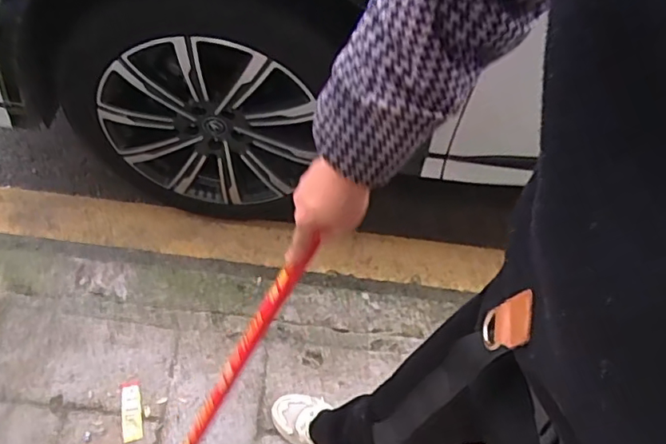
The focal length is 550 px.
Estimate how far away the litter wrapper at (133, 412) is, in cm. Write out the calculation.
Edges: (130, 382), (133, 441)
Real size ~ 12.4 cm
Size in pixels = sqrt((133 - 130)**2 + (441 - 382)**2) = 59 px
Distance from the camera = focal length * real size / size in pixels = 550 * 12.4 / 59 = 115.6 cm
